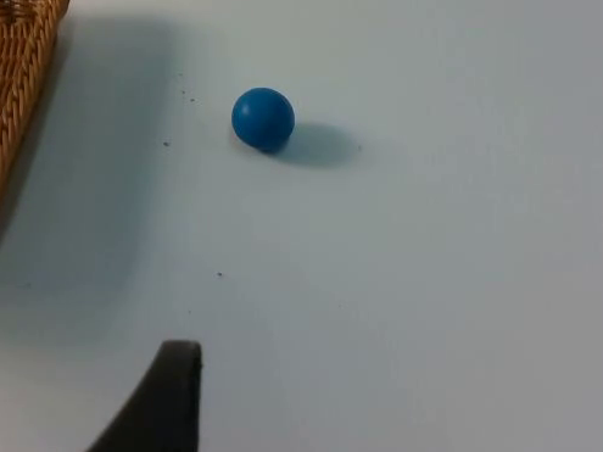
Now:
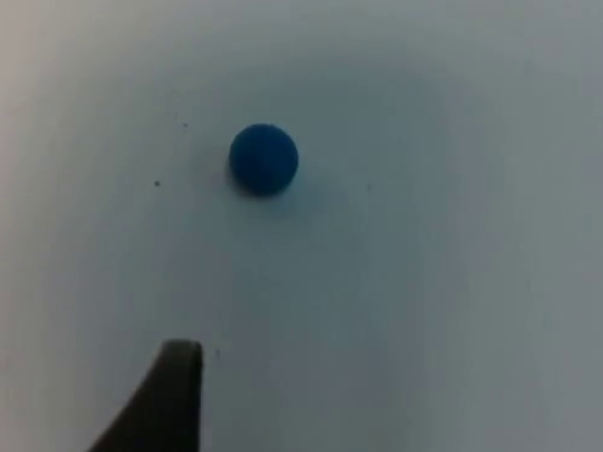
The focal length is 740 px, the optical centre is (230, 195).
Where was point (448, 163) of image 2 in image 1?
[432, 128]
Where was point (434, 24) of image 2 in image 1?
[417, 22]
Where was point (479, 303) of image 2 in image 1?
[462, 237]
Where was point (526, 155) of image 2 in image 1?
[502, 121]
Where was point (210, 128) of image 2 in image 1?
[216, 102]
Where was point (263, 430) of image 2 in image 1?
[265, 339]
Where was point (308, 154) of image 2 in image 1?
[305, 121]
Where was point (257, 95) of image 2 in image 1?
[259, 76]
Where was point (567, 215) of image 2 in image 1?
[540, 166]
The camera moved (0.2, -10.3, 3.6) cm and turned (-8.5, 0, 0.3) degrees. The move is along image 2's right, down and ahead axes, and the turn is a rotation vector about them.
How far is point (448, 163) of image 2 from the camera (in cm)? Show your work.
Same point in image 1: (432, 128)
Lens distortion: small
Without the rotation = (432, 128) rotated by (8.5, 0, -0.3) degrees = (436, 14)
Disparity in y = 14 - 163 = -149 px
Pixels from centre = 14 - 195 = -181 px
Depth = (focal length * move down - pixels from centre * move ahead) / disparity = (740 * (-10.3) - (-181) * 3.6) / (-149) = (-7622 - (-651.6)) / (-149) = -6970.4 / (-149) = 46.8 cm
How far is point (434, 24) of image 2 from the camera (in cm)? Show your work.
Same point in image 1: (417, 22)
Lens distortion: small
Without the rotation = (417, 22) rotated by (8.5, 0, -0.3) degrees = (425, -100)
Disparity in y = -100 - 24 = -124 px
Pixels from centre = -100 - 195 = -295 px
Depth = (focal length * move down - pixels from centre * move ahead) / disparity = (740 * (-10.3) - (-295) * 3.6) / (-124) = (-7622 - (-1062)) / (-124) = -6560 / (-124) = 52.9 cm
